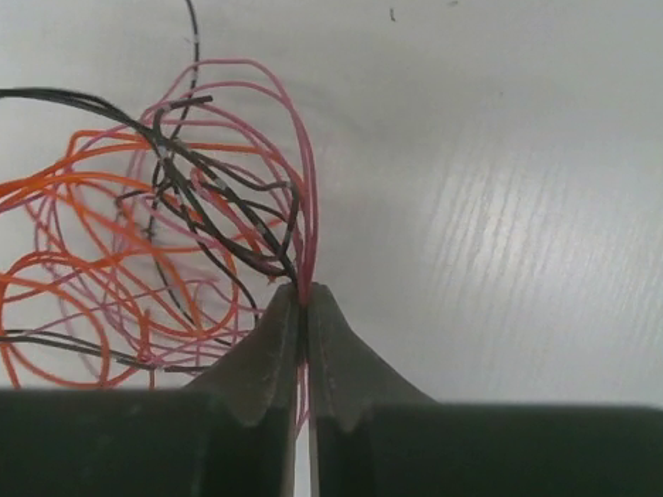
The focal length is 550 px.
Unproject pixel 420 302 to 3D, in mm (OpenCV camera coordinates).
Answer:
(36, 21, 223)

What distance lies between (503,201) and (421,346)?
0.066m

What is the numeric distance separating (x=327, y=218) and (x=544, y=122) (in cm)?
9.1

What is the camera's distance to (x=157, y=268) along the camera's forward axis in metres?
0.215

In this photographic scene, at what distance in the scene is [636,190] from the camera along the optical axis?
21.4cm

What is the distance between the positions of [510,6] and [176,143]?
0.455 ft

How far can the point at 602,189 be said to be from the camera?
214 mm

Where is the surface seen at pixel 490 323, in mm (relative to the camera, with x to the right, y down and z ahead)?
(64, 29, 222)

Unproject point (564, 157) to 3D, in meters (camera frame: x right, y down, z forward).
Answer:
(0.090, -0.035, 0.214)

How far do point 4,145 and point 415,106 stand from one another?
17.4 centimetres

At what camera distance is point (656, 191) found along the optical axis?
21.3 cm

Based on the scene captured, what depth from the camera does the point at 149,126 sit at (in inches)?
8.85

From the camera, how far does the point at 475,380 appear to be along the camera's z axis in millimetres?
225

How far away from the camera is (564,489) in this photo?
3.0cm

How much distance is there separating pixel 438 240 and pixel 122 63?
0.486ft

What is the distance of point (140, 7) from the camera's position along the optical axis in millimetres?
220

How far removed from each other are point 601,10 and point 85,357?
246 millimetres

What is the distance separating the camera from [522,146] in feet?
0.705
